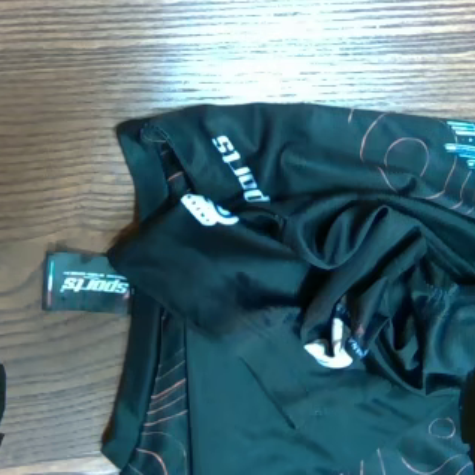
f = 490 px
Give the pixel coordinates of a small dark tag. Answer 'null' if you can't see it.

(x=87, y=284)

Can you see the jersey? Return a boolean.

True

